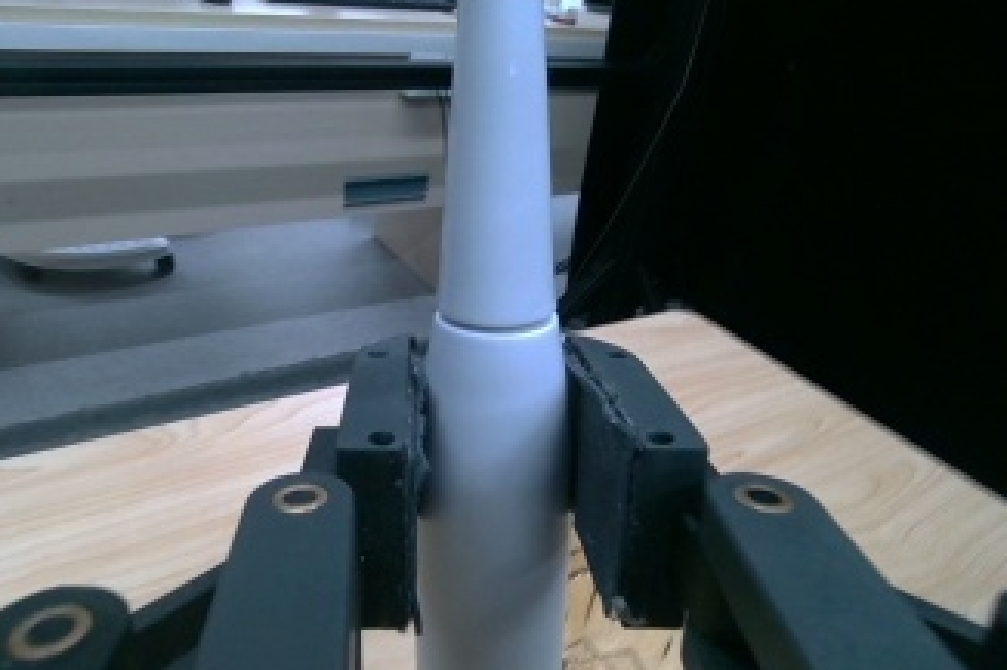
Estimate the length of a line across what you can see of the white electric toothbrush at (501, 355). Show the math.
Real size ≈ 1.8 cm
Endpoints: (431, 353), (561, 357)
Size in pixels = √((561 - 431)² + (357 - 353)²) = 130 px
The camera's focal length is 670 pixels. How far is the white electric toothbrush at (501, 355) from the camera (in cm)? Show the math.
Distance from the camera = focal length × real size / size in pixels = 670 × 1.8 / 130 = 9.3 cm
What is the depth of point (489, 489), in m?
0.092
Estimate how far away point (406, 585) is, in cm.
7.9
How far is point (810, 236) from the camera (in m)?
1.197
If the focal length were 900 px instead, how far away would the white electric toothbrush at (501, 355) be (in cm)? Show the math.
Distance from the camera = focal length × real size / size in pixels = 900 × 1.8 / 130 = 12.5 cm
